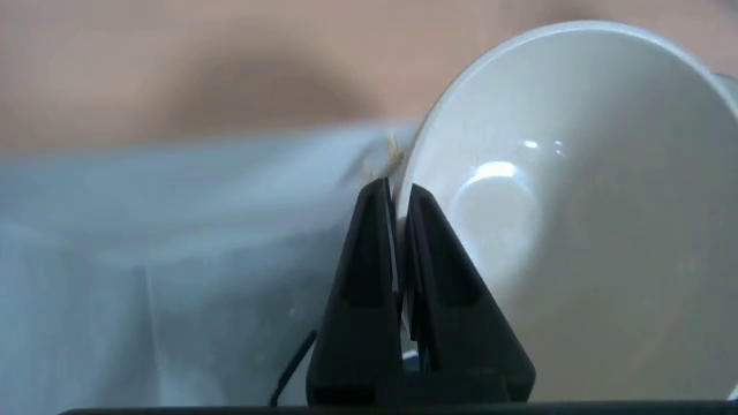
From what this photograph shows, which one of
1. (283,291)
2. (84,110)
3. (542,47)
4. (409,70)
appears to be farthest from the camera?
(283,291)

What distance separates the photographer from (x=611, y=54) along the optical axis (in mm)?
127

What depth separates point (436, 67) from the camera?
0.275 metres

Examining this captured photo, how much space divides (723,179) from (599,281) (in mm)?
59

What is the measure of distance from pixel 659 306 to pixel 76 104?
0.950ft

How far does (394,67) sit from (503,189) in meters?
0.140

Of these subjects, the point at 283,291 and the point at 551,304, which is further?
the point at 283,291

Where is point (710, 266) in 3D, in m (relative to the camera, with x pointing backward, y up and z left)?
(-0.144, -0.021, -0.134)

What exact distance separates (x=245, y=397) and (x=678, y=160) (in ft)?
3.166

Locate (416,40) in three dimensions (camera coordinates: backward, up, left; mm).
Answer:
(-277, 127, -37)

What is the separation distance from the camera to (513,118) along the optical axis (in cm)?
14.9

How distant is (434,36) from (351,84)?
0.284ft

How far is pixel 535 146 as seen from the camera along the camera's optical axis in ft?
0.532

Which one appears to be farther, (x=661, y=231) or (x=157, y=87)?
(x=157, y=87)

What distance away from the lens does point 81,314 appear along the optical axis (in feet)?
1.740

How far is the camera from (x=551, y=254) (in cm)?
17.1

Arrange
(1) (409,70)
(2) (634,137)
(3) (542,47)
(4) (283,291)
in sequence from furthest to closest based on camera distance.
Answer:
(4) (283,291)
(1) (409,70)
(2) (634,137)
(3) (542,47)

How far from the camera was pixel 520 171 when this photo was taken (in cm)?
16.6

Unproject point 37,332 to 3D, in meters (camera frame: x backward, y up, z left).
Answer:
(-0.417, -0.134, 0.368)

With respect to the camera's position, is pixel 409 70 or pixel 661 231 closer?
pixel 661 231

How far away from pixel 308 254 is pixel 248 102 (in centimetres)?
80.4

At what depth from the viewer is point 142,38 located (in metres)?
0.214

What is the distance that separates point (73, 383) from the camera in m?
0.485
